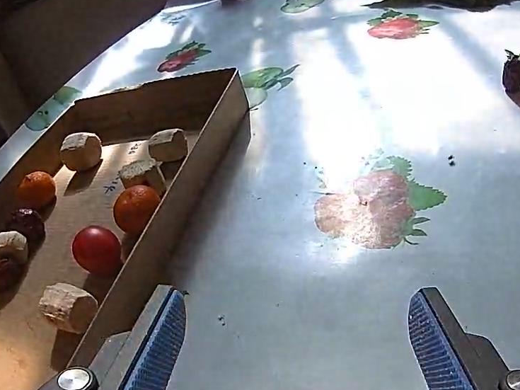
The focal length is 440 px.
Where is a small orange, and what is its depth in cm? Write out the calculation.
Location: (134, 206)
Opposite edges: (121, 228), (148, 185)
Size in pixels = √((148 − 121)² + (228 − 185)²) = 51 px
True size ≈ 3.2 cm
Depth = focal length × true size ÷ size in pixels = 440 × 3.2 ÷ 51 = 27.6 cm
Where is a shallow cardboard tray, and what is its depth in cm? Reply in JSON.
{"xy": [1, 350], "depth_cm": 22.1}
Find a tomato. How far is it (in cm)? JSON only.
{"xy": [95, 245], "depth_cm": 24.0}
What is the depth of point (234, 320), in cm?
20.9
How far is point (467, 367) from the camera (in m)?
0.078
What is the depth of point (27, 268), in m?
0.278
